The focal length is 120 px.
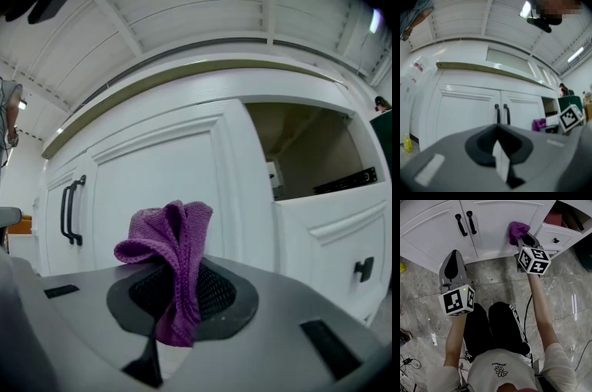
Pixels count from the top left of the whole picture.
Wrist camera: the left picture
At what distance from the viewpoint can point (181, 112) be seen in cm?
13.7

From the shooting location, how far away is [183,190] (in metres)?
0.12

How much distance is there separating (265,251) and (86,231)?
24.1 centimetres

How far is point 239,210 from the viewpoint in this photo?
0.11 meters

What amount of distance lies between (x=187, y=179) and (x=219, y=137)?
2.39 inches

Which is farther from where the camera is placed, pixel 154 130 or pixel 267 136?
pixel 267 136

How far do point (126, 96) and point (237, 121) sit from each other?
22.5 centimetres

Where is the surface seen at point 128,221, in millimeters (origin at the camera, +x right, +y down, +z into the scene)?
(-83, 31, 128)

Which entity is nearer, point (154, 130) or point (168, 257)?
point (168, 257)

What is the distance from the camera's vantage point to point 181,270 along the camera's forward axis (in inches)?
2.99

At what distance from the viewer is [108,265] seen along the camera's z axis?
4.82 inches

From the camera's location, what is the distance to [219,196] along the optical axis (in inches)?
4.52

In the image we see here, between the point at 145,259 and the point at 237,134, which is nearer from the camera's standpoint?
the point at 145,259

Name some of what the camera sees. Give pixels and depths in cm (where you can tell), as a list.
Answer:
- black knob (362,267)
- purple cloth (170,261): 7.5 cm

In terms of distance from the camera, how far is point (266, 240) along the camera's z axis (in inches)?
3.78

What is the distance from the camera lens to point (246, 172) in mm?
110

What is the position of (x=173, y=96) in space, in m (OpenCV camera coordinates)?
(-0.033, -0.159, 0.147)

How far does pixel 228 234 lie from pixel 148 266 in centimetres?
7.4
